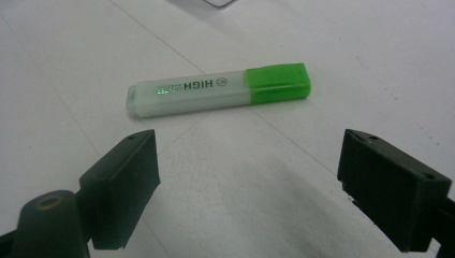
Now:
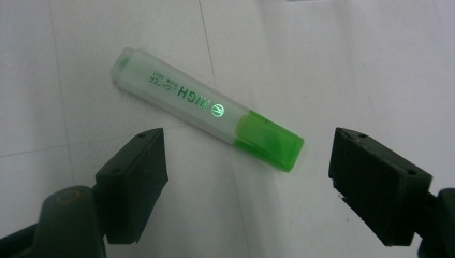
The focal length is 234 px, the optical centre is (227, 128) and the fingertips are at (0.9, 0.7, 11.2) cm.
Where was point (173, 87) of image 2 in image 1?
[178, 87]
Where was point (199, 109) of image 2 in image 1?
[207, 89]
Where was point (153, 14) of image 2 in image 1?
[137, 66]
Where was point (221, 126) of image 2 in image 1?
[232, 89]
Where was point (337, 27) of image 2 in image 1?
[268, 2]
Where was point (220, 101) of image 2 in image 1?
[219, 76]
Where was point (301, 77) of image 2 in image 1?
[268, 38]
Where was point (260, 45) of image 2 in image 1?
[224, 39]
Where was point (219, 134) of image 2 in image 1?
[234, 98]
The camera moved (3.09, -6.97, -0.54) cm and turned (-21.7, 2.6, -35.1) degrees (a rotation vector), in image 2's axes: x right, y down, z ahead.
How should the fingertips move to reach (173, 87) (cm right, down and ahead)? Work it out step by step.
In image 1: (178, 87)
Lens distortion: small
With the camera's turn undone = (178, 87) rotated by (21.7, -2.6, 35.1) degrees = (226, -41)
Disparity in y = -41 − 87 = -128 px
Pixels from centre = -41 − 128 = -169 px
Depth = (focal length × move down − pixels from centre × move ahead) ÷ disparity = (234 × (-6.97) − (-169) × (-0.54)) ÷ (-128) = (-1630.98 − 91.26) ÷ (-128) = -1722.24 ÷ (-128) = 13.5 cm
Right of the camera = (x − centre x) × depth ÷ focal length = (173 − 227) × 13.5 ÷ 234 = -3.1 cm
Down from the camera = (y − centre y) × depth ÷ focal length = (87 − 128) × 13.5 ÷ 234 = -2.4 cm
Offset = (right, down, depth) − fingertips = (-3.1, -2.4, 13.5) − (0.9, 0.7, 11.2) = (-4.0, -3.1, 2.3) cm
Between the fingers? no
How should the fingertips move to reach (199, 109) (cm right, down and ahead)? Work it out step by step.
In image 1: (207, 89)
Lens distortion: small
With the camera's turn undone = (207, 89) rotated by (21.7, -2.6, 35.1) degrees = (253, -17)
Disparity in y = -17 − 109 = -126 px
Pixels from centre = -17 − 128 = -145 px
Depth = (focal length × move down − pixels from centre × move ahead) ÷ disparity = (234 × (-6.97) − (-145) × (-0.54)) ÷ (-126) = (-1630.98 − 78.3) ÷ (-126) = -1709.28 ÷ (-126) = 13.6 cm
Right of the camera = (x − centre x) × depth ÷ focal length = (199 − 227) × 13.6 ÷ 234 = -1.6 cm
Down from the camera = (y − centre y) × depth ÷ focal length = (109 − 128) × 13.6 ÷ 234 = -1.1 cm
Offset = (right, down, depth) − fingertips = (-1.6, -1.1, 13.6) − (0.9, 0.7, 11.2) = (-2.5, -1.8, 2.4) cm
Between the fingers? no
